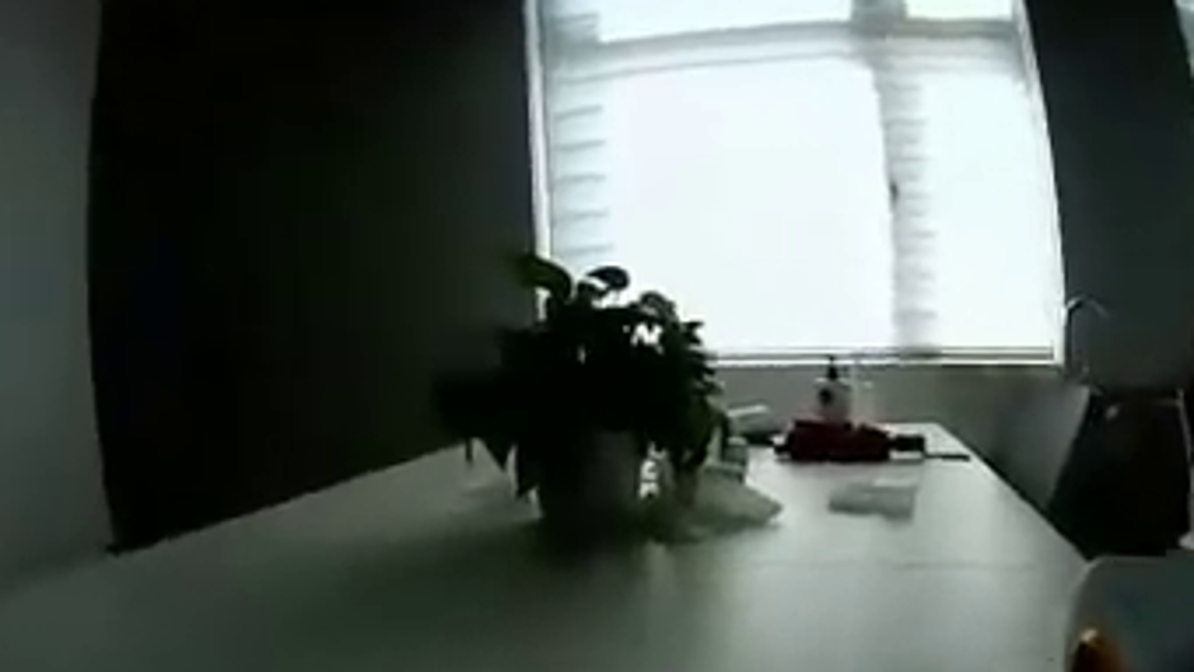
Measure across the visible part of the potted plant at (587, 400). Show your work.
Actual size ≈ 31.5 cm
Edge pixels: (494, 342), (694, 466)
Apparent size = √((694 − 494)² + (466 − 342)²) = 235 px
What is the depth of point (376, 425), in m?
2.81
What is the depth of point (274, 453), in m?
3.01
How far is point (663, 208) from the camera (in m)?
2.42
